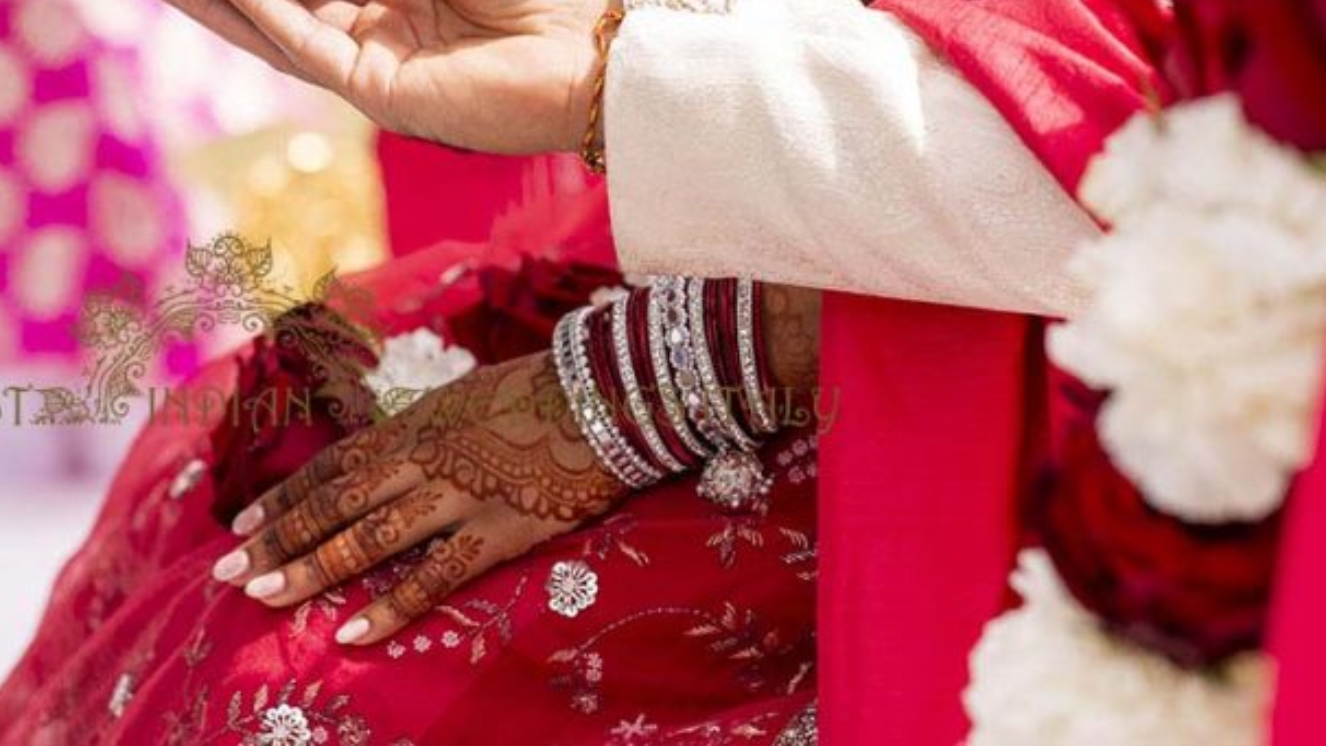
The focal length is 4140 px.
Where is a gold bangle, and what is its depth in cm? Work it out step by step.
Pixel: (598, 90)
Edges: (589, 169), (611, 3)
Span in the image = √((611 − 589)² + (169 − 3)²) = 167 px
Physical span ≈ 6.6 cm
Distance from the camera = focal length × physical span / span in the image = 4140 × 6.6 / 167 = 163.6 cm
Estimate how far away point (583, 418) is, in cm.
171.5
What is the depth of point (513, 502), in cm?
171.6
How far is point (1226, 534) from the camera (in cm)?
133.6
